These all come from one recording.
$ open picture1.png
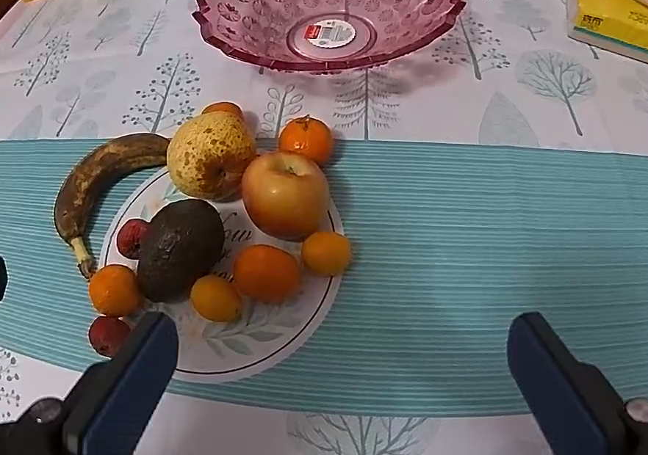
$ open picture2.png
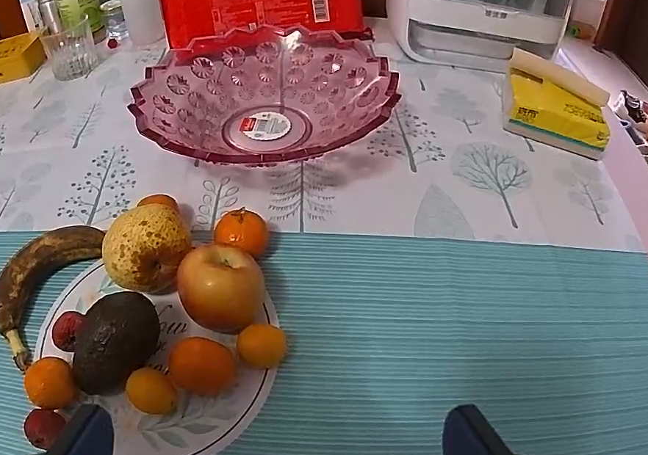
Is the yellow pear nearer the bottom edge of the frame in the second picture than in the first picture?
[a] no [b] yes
[b] yes
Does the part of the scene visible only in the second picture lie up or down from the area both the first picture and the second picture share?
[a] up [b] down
[a] up
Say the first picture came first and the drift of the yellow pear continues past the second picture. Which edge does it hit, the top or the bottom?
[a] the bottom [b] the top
[a] the bottom
